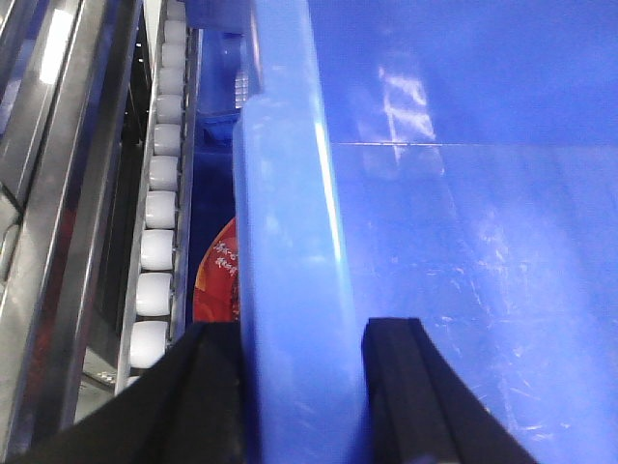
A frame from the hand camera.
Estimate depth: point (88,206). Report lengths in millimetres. Somewhere near 339 mm.
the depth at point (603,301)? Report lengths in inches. Estimated at 12.0 in.
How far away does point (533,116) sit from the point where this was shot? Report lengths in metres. Maybe 0.318 m.
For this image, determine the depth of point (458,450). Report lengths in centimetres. I'd say 6.6 cm.
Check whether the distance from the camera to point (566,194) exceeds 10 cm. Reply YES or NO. YES
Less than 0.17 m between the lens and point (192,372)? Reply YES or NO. YES
